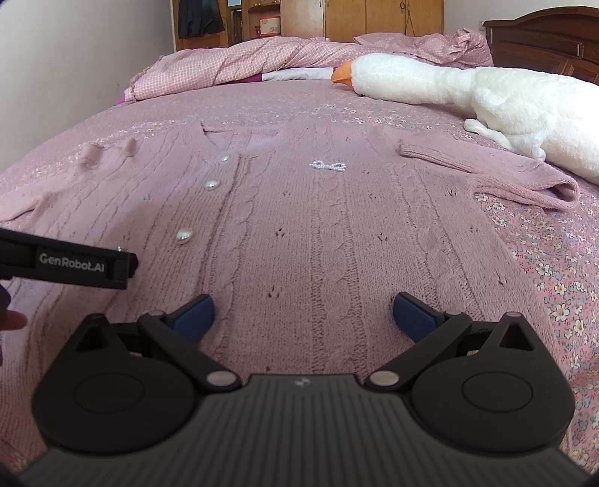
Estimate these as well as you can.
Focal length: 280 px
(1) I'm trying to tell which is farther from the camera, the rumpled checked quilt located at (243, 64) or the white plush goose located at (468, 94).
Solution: the rumpled checked quilt
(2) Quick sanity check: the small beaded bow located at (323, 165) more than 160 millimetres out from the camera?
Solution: Yes
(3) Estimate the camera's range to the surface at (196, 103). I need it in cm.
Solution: Estimated at 65.6 centimetres.
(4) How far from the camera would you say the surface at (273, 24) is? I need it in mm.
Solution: Maybe 2280 millimetres.
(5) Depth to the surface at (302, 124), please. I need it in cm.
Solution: It's about 38.2 centimetres away.
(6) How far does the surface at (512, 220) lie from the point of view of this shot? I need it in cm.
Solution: Looks like 19.4 centimetres.
